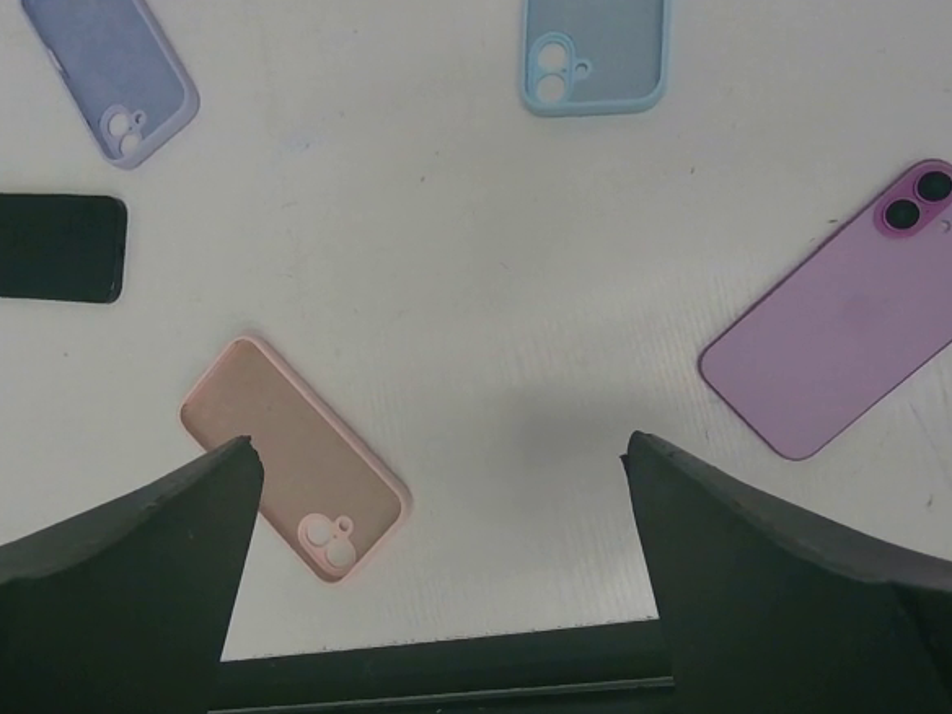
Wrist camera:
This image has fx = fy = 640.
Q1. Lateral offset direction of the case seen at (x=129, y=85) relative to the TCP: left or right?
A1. Left

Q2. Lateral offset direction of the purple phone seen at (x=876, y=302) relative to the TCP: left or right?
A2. Right

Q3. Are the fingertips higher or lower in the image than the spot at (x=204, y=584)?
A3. Higher

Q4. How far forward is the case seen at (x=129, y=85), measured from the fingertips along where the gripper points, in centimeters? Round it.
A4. Approx. 33 cm

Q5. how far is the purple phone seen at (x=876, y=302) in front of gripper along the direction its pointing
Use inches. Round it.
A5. Approx. 5 in

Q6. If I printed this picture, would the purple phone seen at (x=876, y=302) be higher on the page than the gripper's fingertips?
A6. Yes

